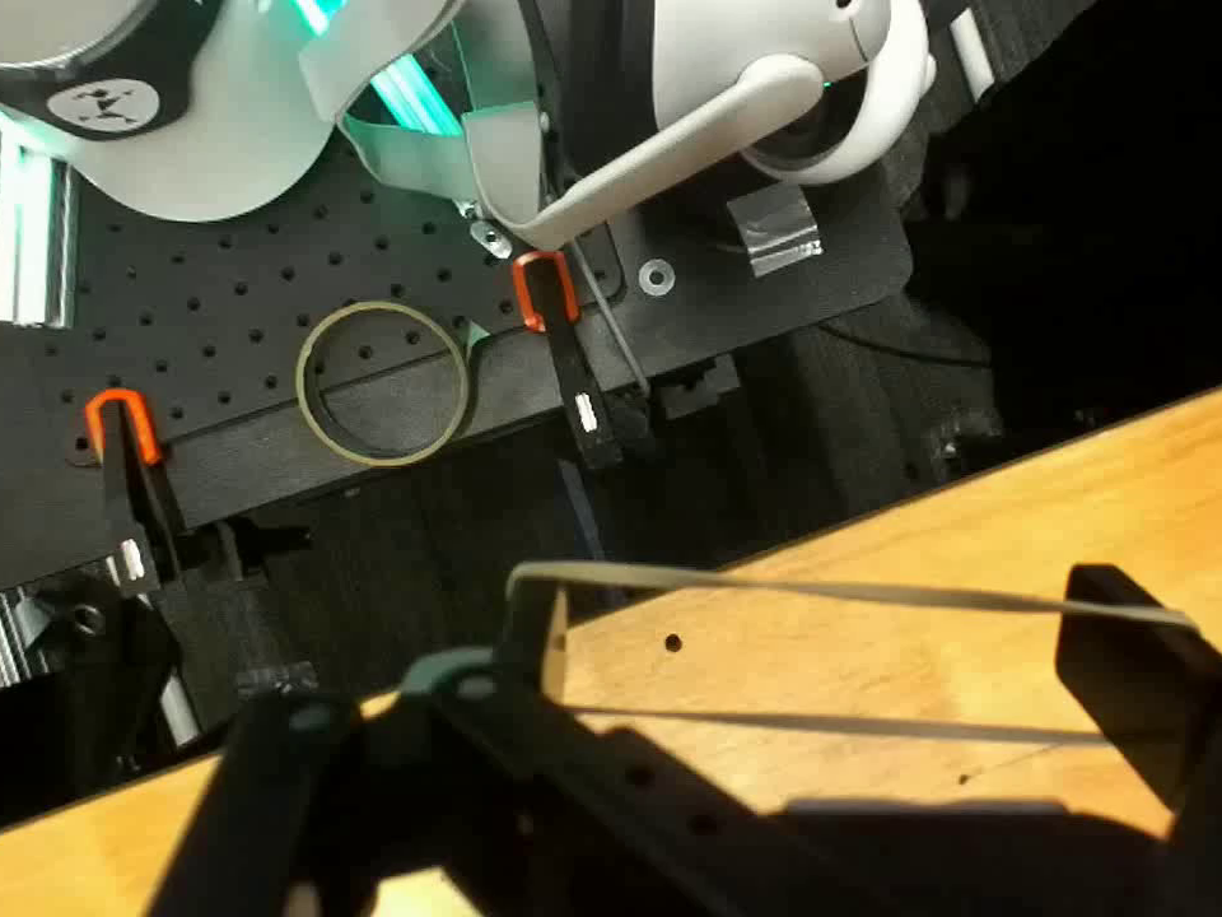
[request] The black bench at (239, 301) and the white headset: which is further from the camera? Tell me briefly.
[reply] It would be the black bench.
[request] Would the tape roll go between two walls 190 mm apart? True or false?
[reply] True
